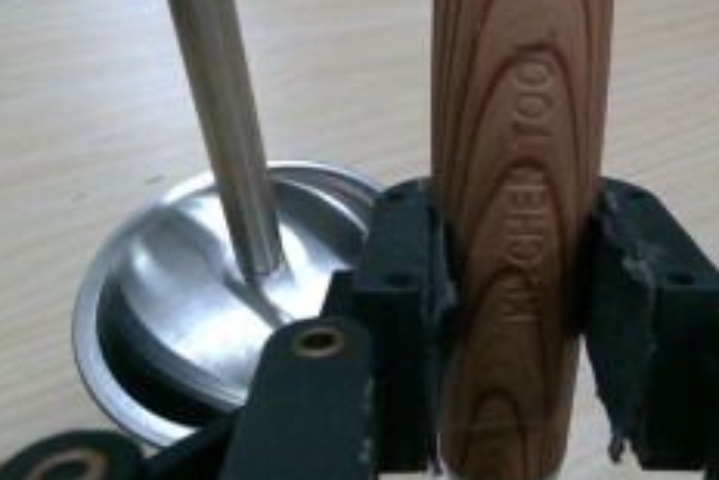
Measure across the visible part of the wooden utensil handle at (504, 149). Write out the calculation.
Actual size ~ 2.3 cm
Opposite edges: (432, 147), (599, 153)
Size in pixels = sqrt((599 - 432)**2 + (153 - 147)**2) = 167 px
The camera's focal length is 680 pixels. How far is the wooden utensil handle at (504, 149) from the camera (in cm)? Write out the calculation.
Depth = focal length * actual size / size in pixels = 680 * 2.3 / 167 = 9.4 cm
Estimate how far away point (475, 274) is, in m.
0.10
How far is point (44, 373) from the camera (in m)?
0.25
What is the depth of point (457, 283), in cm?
9.7
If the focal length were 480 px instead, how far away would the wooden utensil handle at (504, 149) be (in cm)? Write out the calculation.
Depth = focal length * actual size / size in pixels = 480 * 2.3 / 167 = 6.6 cm
